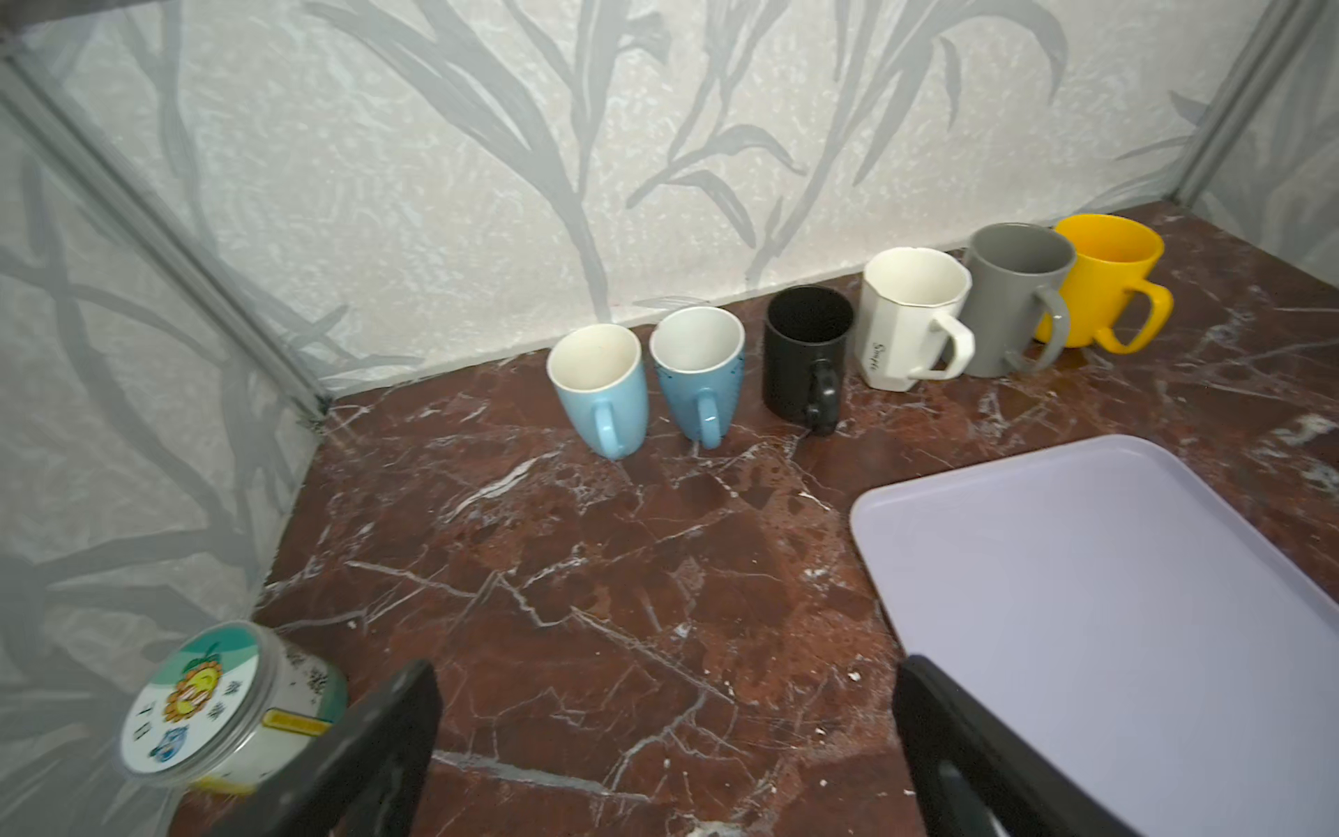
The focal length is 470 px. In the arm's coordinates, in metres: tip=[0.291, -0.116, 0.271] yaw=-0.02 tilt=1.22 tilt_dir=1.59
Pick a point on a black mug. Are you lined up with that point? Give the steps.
Black mug: pixel (811, 315)
Spot straight below the gripper: (717, 823)
Error right in the image ≈ 0.124 m
Error up in the image ≈ 0.350 m
Image right, in the arm's axes = (cos(yaw), sin(yaw)) = (cos(-0.02), sin(-0.02)) = (1.000, -0.020)
Image up, in the arm's axes = (-sin(yaw), cos(yaw)) = (0.020, 1.000)
Move = error right × image right + error up × image up = 0.124 × (1.000, -0.020) + 0.350 × (0.020, 1.000) = (0.131, 0.348) m
Goal = tip + move = (0.291, -0.116) + (0.131, 0.348) = (0.422, 0.232) m
Distance to move = √(0.131² + 0.348²) = 0.372 m
Lined up (within 0.02 m)? 0.372 ≥ 0.02, so no
